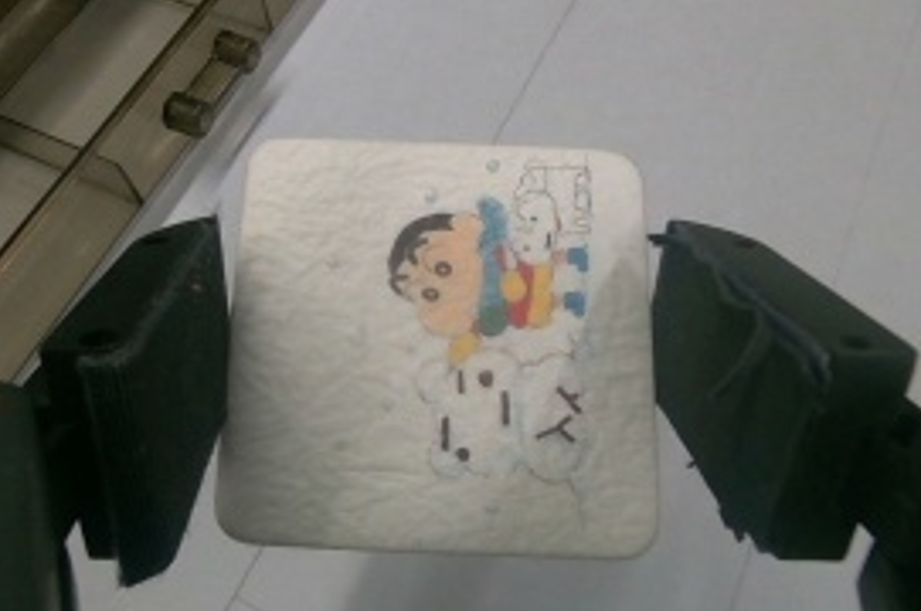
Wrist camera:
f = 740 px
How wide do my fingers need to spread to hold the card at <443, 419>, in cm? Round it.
6
